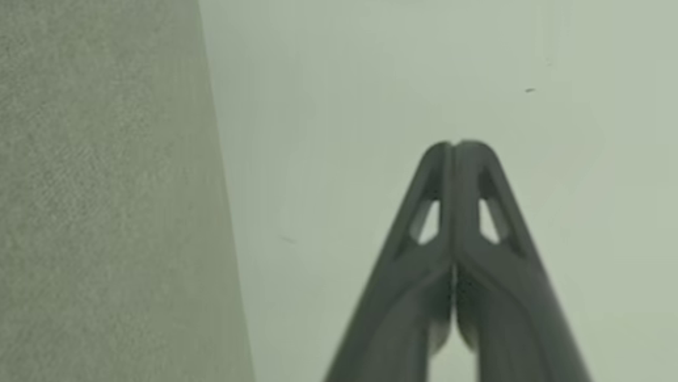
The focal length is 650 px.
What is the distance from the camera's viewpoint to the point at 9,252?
18.8 centimetres

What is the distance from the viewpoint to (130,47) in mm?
234

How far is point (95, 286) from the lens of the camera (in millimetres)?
231

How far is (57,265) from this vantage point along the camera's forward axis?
209mm

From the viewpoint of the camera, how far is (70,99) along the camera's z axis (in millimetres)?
204

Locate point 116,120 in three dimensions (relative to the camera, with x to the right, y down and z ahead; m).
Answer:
(-0.075, -0.025, 0.230)

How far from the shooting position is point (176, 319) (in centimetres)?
30.0

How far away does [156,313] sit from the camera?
0.920 feet

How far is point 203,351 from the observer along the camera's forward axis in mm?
339

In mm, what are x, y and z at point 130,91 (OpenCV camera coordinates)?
(-73, -36, 238)

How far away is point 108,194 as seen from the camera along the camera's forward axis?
0.759ft
